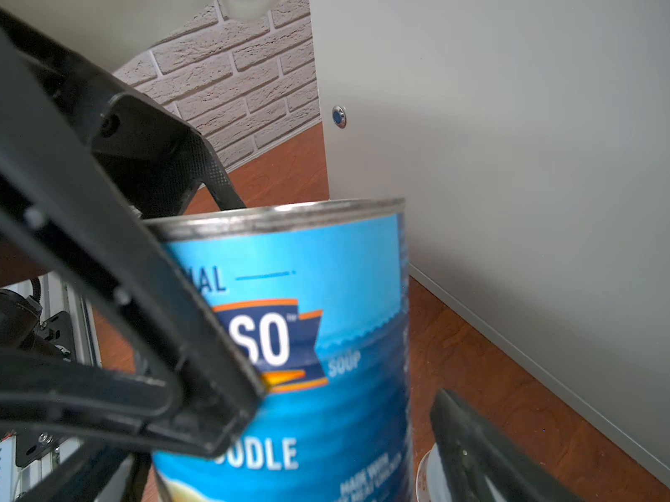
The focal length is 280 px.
Prompt: Is the spot at pixel column 477, row 471 or is the spot at pixel column 397, row 78 the farther one from the camera? Tell me briefly.
Response: The farther one is the spot at pixel column 397, row 78.

Prompt: Is the spot at pixel column 288, row 66 or is the spot at pixel column 442, row 351 the farther one from the camera? Tell me briefly.
Response: The farther one is the spot at pixel column 288, row 66.

Prompt: Is the spot at pixel column 266, row 39 or is the spot at pixel column 502, row 337 the farther one from the camera? Tell me briefly.
Response: The farther one is the spot at pixel column 266, row 39.

